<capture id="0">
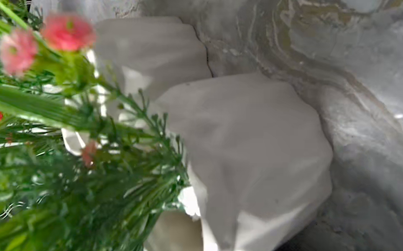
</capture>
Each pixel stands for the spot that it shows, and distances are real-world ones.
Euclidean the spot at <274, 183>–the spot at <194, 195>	0.036m
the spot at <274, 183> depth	0.119m
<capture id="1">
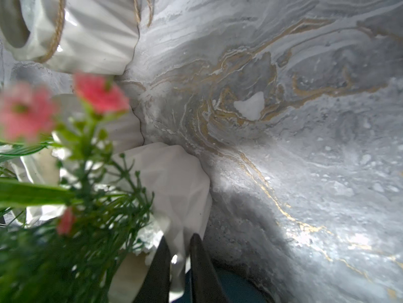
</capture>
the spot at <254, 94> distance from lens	0.126m
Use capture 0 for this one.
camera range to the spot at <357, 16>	0.121m
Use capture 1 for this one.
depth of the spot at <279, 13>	0.112m
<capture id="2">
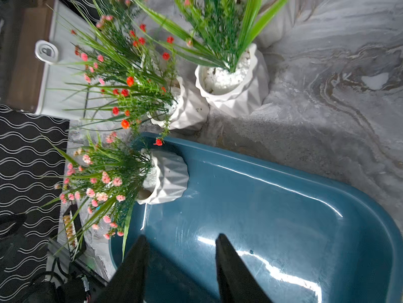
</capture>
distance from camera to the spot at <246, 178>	0.274m
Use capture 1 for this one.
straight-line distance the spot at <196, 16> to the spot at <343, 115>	0.120m
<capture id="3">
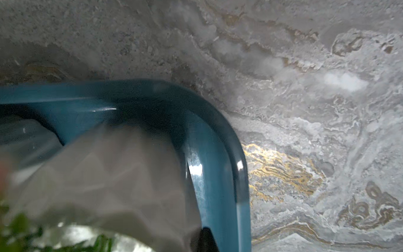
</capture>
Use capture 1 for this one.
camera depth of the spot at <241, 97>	0.129m
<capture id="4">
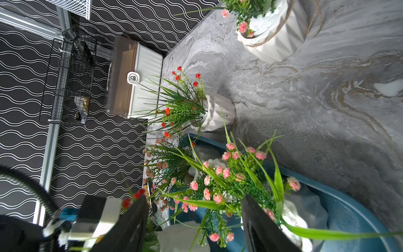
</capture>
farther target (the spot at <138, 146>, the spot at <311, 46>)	the spot at <138, 146>
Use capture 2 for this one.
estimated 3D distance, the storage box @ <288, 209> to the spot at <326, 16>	0.248m
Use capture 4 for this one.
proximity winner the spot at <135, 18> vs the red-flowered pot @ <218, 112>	the red-flowered pot @ <218, 112>
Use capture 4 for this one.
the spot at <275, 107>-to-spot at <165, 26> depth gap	0.300m
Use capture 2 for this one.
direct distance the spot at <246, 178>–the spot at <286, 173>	0.090m
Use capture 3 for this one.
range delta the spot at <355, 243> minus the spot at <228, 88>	0.044m
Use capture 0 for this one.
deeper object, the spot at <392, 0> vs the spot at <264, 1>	the spot at <264, 1>
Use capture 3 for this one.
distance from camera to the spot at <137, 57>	0.156m
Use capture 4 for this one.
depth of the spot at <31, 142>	0.569m
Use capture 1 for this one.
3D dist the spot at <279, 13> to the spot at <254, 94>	0.047m
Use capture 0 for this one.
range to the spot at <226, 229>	0.105m
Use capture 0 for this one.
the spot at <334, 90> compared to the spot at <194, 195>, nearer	the spot at <194, 195>
